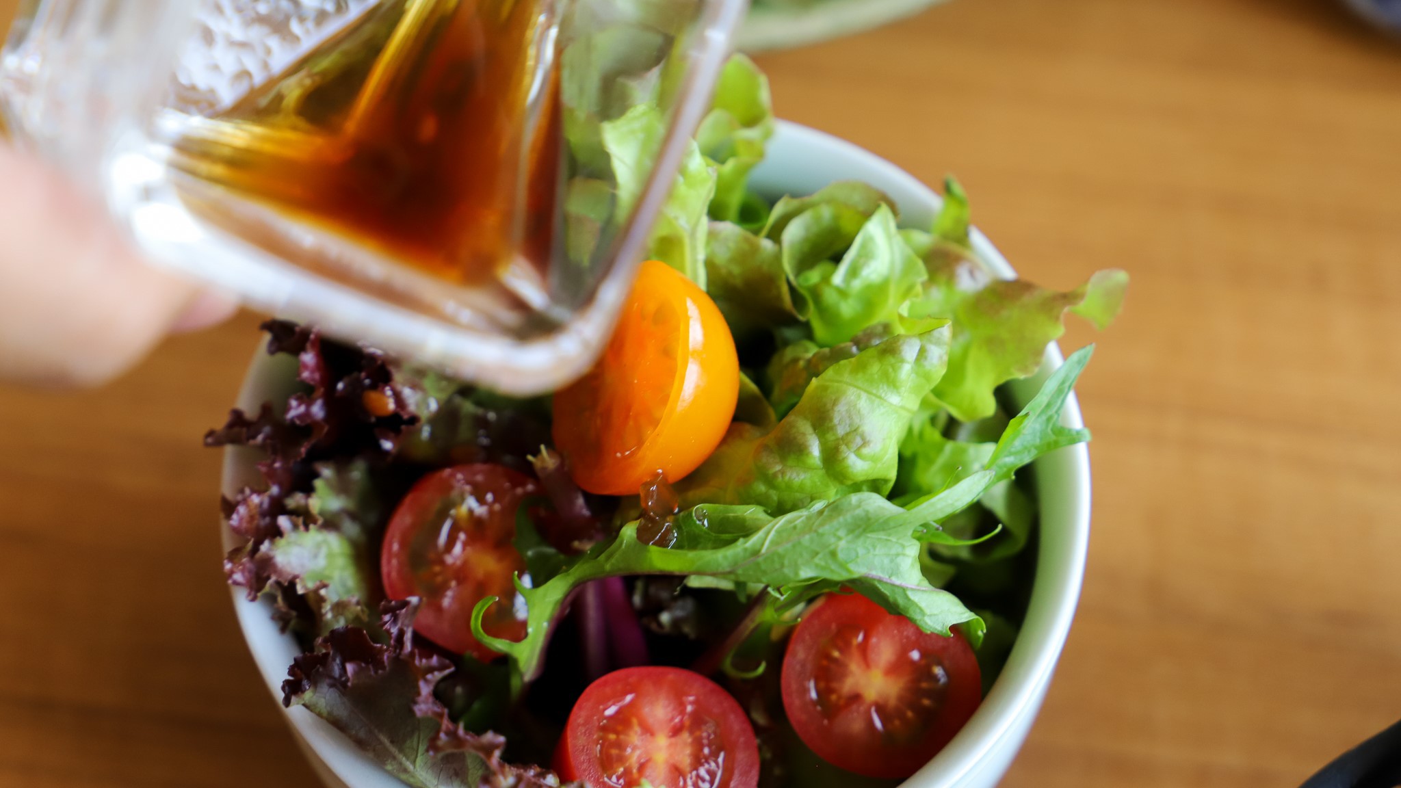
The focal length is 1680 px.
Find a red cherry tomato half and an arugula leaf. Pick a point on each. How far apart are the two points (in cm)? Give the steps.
Red cherry tomato half: pixel (876, 687), depth ≈ 22.9 cm
Arugula leaf: pixel (763, 558), depth ≈ 21.1 cm
Offset in the image plane ≈ 2.5 cm
Depth offset = 22.9 − 21.1 = 1.8 cm
Straight-line distance = √(offset in the image plane² + depth offset²) = √(2.5² + 1.8²) = 3.1 cm
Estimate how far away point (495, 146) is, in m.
0.23
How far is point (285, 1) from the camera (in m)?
0.24
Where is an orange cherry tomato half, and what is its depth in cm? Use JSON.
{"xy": [650, 390], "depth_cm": 22.0}
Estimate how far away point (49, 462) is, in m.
0.30
